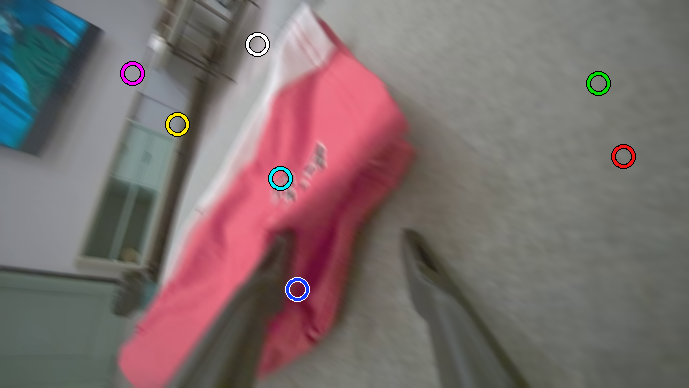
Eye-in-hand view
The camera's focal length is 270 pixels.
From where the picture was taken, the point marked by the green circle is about 7 cm away.
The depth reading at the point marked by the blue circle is 13 cm.
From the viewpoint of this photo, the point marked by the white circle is 175 cm away.
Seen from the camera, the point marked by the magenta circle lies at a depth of 217 cm.
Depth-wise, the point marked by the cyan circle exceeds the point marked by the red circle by 10 cm.
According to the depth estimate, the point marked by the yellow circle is 208 cm from the camera.
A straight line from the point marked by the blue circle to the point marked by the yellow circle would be 247 cm long.
